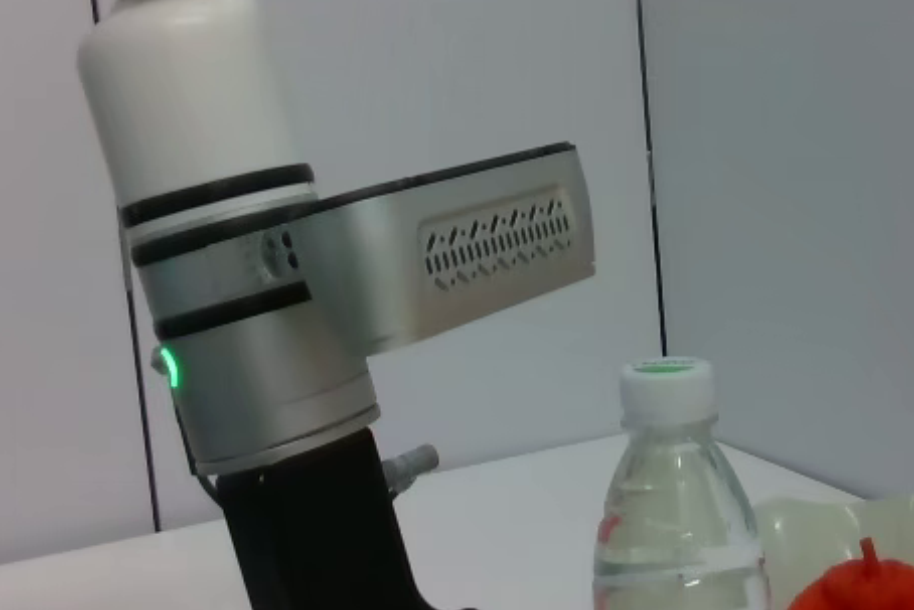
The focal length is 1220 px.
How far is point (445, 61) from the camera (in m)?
0.92
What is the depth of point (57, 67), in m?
0.81
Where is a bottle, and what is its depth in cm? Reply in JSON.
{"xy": [681, 584], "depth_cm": 39.5}
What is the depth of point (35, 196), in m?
0.81
